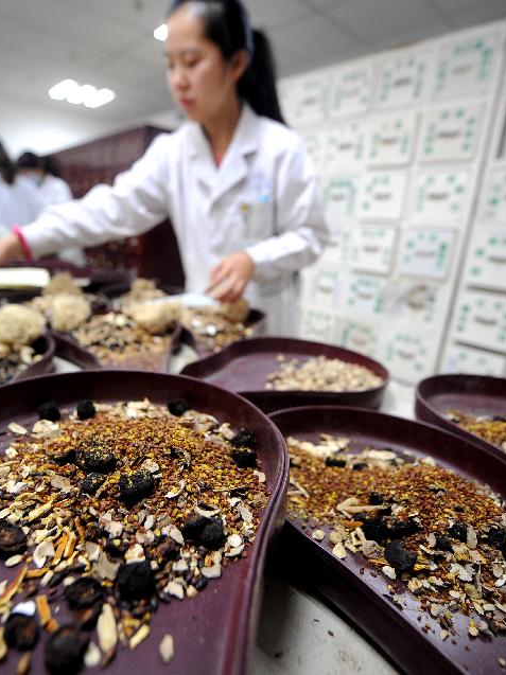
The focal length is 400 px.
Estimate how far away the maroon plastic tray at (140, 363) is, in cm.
96.6
